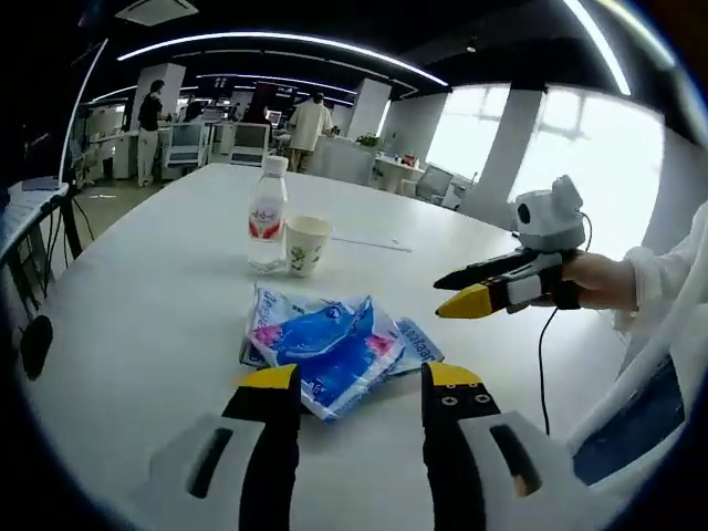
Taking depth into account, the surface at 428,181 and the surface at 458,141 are 4.3 feet apart.
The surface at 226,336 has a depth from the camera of 0.7 feet.
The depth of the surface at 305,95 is 15.9 feet.
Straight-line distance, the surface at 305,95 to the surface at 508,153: 16.9 feet.
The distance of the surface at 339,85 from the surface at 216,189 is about 20.5 feet.
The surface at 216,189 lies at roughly 1.9 feet from the camera.
